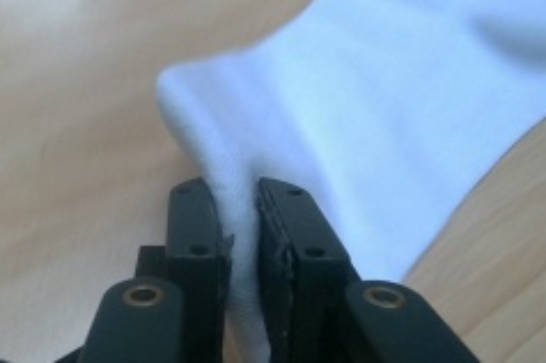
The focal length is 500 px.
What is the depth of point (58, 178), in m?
0.148
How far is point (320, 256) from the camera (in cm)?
8.5
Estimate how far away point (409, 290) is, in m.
0.077
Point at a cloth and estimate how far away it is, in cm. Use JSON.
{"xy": [375, 104], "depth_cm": 15.8}
